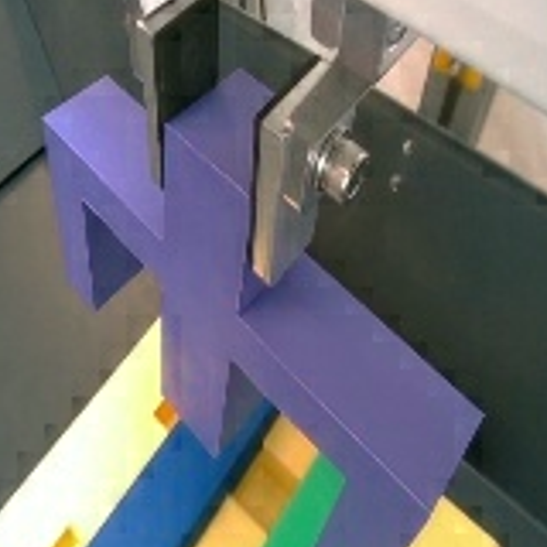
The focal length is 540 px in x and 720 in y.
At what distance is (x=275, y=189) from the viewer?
0.122 metres

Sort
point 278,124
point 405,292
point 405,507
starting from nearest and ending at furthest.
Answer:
point 278,124, point 405,507, point 405,292

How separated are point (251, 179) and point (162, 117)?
29 mm

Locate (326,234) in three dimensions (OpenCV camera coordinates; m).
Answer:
(0.038, -0.021, 0.404)

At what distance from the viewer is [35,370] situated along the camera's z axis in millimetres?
393

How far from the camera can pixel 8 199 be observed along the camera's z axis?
0.475 meters

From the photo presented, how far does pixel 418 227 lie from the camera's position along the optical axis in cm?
36.0

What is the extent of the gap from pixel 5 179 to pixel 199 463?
1.062ft

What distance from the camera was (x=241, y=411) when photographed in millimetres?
202

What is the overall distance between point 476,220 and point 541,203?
0.109ft

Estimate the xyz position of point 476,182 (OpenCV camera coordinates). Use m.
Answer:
(0.116, -0.039, 0.329)

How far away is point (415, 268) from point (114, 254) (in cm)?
21.8

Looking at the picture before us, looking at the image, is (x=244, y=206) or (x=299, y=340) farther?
(x=299, y=340)

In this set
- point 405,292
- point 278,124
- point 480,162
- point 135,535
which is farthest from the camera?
point 405,292

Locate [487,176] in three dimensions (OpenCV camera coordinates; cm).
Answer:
(12.1, -4.1, 32.7)

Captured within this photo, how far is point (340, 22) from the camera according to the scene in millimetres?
119

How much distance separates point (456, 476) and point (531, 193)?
6.12 inches

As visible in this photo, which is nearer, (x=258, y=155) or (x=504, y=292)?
(x=258, y=155)

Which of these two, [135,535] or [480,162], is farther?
[480,162]

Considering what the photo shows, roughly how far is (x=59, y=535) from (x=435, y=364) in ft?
0.854

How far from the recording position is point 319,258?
0.415m

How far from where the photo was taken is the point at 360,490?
0.153 m

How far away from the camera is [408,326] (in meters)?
0.388
